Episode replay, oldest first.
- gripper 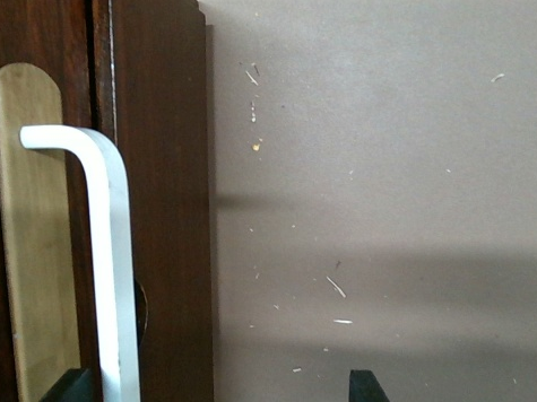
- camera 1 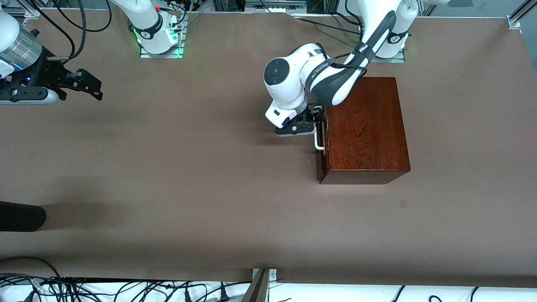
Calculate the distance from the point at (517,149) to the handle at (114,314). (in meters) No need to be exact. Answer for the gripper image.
0.22
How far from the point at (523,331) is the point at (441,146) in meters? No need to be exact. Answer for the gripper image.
0.12
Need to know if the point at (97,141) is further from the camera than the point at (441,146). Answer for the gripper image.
No
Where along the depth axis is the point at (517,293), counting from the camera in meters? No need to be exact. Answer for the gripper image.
0.25
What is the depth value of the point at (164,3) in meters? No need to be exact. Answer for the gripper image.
0.22
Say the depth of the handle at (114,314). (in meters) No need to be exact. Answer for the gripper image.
0.14
